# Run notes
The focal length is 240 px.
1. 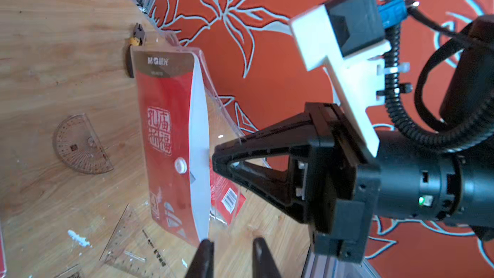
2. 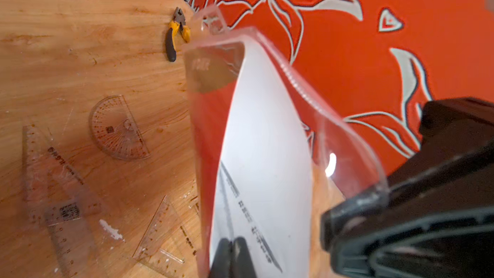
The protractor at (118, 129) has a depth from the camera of 12 inches.
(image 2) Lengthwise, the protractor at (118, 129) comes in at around 3 inches.
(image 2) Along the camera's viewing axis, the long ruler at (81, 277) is 8 inches out.
